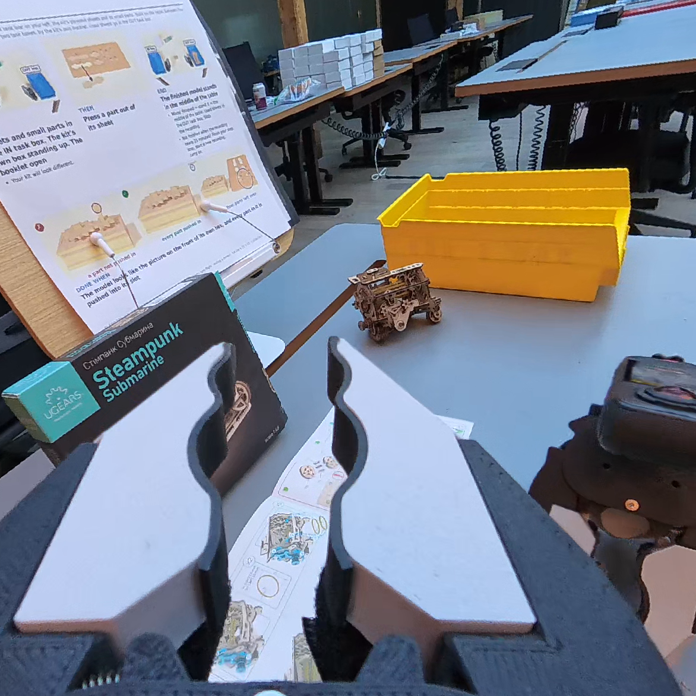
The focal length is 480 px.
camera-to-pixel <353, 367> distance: 11.9 centimetres
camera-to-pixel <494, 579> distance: 6.9 centimetres
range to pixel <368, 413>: 10.2 centimetres
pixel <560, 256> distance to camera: 62.2 centimetres
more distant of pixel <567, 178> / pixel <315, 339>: pixel <567, 178>
